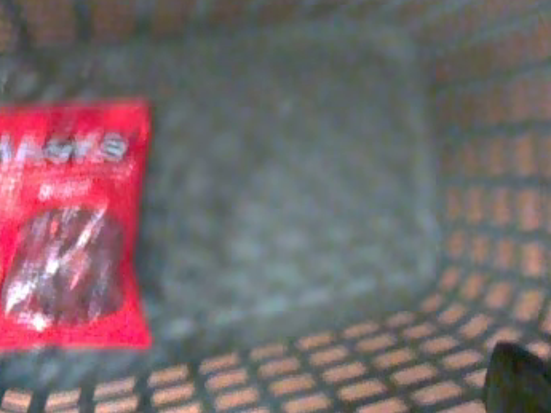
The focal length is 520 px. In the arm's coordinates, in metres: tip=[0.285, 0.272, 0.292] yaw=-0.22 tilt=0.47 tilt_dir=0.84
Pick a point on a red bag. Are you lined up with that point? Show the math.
Red bag: at (56, 155)
Where the gripper would land: (138, 220)
Gap right in the image ≈ -0.051 m
Gap up in the image ≈ 0.043 m
Image right, in the arm's axes = (cos(yaw), sin(yaw)) = (cos(-0.22), sin(-0.22)) = (0.976, -0.218)
Image up, in the arm's axes = (-sin(yaw), cos(yaw)) = (0.218, 0.976)
Move = gap right · image right + gap up · image up = -0.051 · (0.976, -0.218) + 0.043 · (0.218, 0.976) = (-0.040, 0.053) m
Target = tip + move = (0.285, 0.272) + (-0.040, 0.053) = (0.245, 0.325) m
Distance to move = √((-0.040)² + 0.053²) = 0.066 m
Lined up (within 0.02 m)? 0.066 ≥ 0.02, so no
